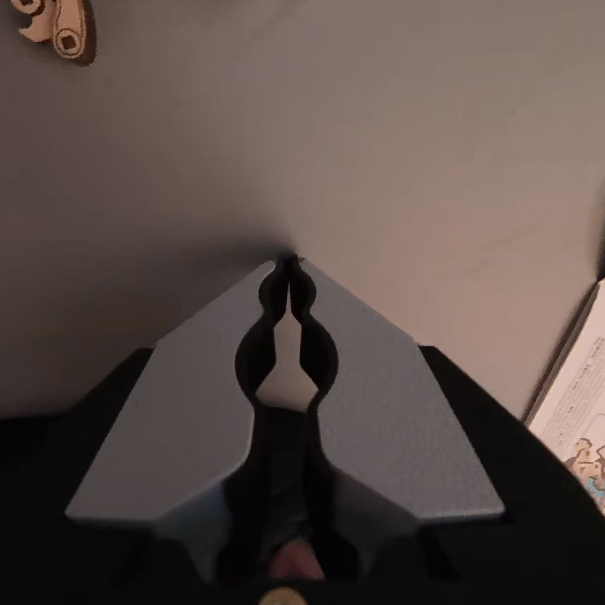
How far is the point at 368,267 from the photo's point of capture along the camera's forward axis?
16.0 cm

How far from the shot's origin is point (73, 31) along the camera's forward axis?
4.59 inches

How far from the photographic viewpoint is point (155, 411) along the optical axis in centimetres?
8.0

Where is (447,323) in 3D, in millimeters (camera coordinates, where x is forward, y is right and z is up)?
(170, 52, -7)

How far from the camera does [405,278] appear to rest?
0.162 m

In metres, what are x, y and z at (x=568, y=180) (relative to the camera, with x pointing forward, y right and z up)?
(0.157, 0.089, 0.041)

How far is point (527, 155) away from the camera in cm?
15.3

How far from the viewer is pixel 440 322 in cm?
16.9

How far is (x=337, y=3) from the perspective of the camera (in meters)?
0.132

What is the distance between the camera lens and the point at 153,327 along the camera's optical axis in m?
0.157

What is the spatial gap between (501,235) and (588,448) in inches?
4.02

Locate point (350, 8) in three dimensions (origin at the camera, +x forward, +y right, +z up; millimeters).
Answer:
(133, 14, 85)

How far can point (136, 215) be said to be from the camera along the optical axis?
14.4 cm
